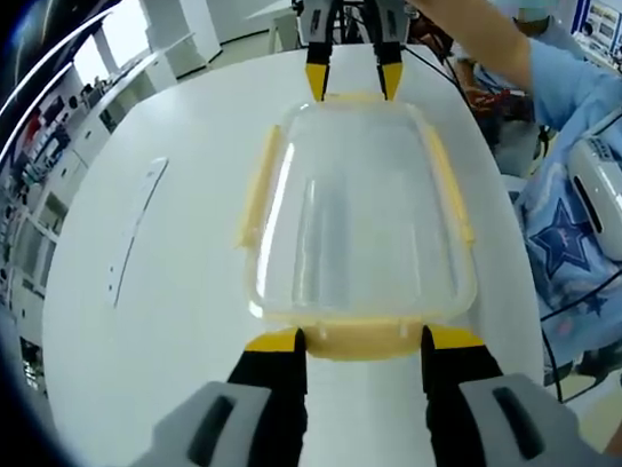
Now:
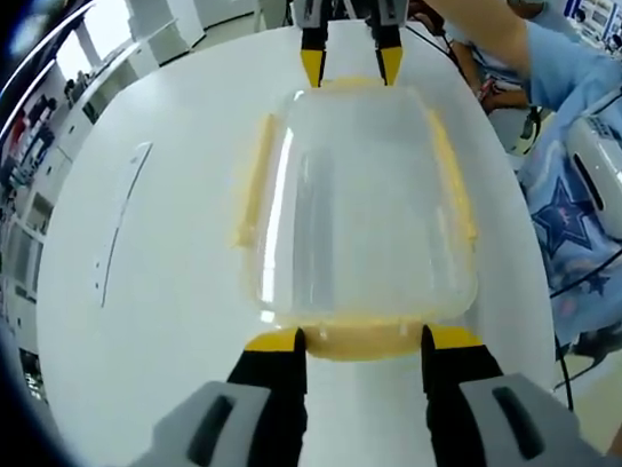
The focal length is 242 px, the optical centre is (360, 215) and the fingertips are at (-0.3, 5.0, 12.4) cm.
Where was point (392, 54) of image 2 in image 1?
[393, 70]
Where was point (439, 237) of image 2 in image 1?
[437, 244]
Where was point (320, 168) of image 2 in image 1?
[324, 179]
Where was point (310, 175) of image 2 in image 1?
[313, 185]
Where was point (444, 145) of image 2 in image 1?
[442, 161]
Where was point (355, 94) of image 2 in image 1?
[357, 109]
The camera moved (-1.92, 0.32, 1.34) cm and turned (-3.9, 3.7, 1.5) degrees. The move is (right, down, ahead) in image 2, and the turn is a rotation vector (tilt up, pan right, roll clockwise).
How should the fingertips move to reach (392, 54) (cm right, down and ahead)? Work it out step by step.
Same point in image 1: (393, 70)
Lens distortion: too large to triangulate
Estimated depth ≈ 17.6 cm
Right of the camera ≈ 2.8 cm
Down from the camera ≈ -14.0 cm
From the fingertips = (right, down, depth) - fingertips = (2.8, -14.0, 17.6) - (-0.3, 5.0, 12.4) = (3.1, -19.0, 5.2) cm
Between the fingers? no
